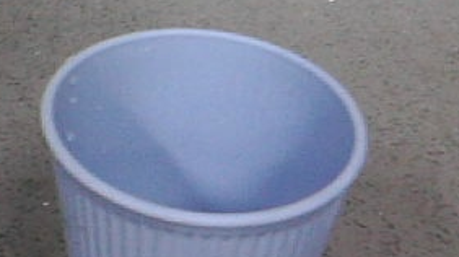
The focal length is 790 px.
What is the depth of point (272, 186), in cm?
23.8
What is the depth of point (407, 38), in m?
0.469
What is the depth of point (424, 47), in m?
0.463
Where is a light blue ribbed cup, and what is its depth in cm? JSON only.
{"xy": [207, 150], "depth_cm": 24.6}
